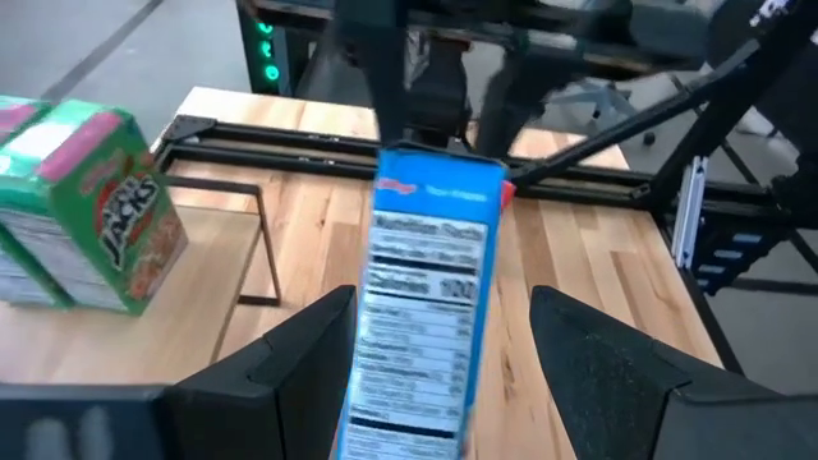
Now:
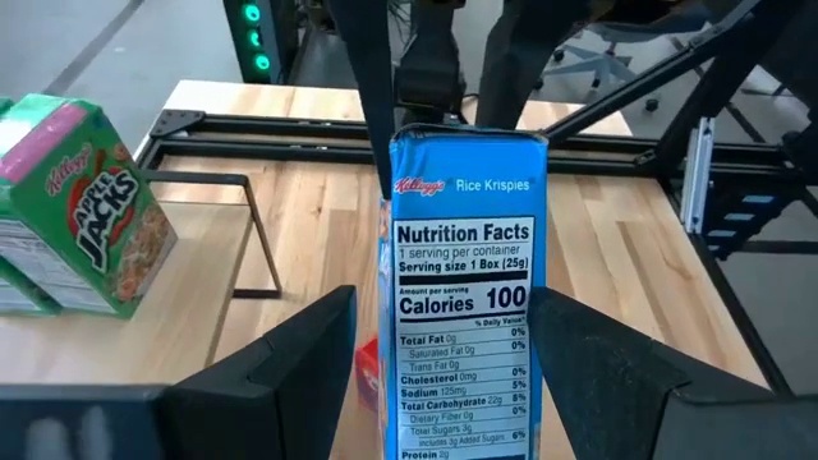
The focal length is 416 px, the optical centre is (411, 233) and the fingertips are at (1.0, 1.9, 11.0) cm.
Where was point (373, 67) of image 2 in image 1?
[387, 89]
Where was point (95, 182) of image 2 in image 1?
[121, 185]
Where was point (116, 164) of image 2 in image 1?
[142, 169]
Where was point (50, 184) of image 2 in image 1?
[83, 185]
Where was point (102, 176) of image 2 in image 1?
[129, 180]
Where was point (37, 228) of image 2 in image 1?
[67, 225]
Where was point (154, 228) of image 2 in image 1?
[168, 230]
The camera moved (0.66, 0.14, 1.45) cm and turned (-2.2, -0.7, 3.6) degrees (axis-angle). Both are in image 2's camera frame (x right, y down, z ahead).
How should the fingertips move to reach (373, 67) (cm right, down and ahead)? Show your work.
In image 1: (387, 89)
Lens distortion: small
With the camera's turn undone = (387, 89) rotated by (2.2, 0.7, -3.6) degrees = (382, 73)
Parallax in x = 382 - 373 = 9 px, too small to triangulate
Estimated depth ≈ 13.5 cm
Right of the camera = (x - centre x) * depth / focal length = (373 - 411) * 13.5 / 416 = -1.2 cm
Down from the camera = (y - centre y) * depth / focal length = (67 - 233) * 13.5 / 416 = -5.4 cm
Offset = (right, down, depth) - fingertips = (-1.2, -5.4, 13.5) - (1.0, 1.9, 11.0) = (-2.2, -7.3, 2.5) cm
Would the fingertips close on that exact spot? no
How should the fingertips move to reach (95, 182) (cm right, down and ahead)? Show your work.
In image 1: (121, 185)
Lens distortion: small
With the camera's turn undone = (121, 185) rotated by (2.2, 0.7, -3.6) degrees = (124, 187)
Parallax in x = 124 - 95 = 29 px
Pixels from centre = 124 - 411 = -287 px
Depth = (focal length * move right - pixels from centre * move ahead) / parallax = (416 * 0.66 - (-287) * 1.45) / 29 = (274.56 - (-416.15)) / 29 = 690.71 / 29 = 23.8 cm
Right of the camera ≈ -18.4 cm
Down from the camera ≈ -3.0 cm
Offset = (right, down, depth) - fingertips = (-18.4, -3.0, 23.8) - (1.0, 1.9, 11.0) = (-19.4, -4.9, 12.8) cm
Would the fingertips close on that exact spot? no
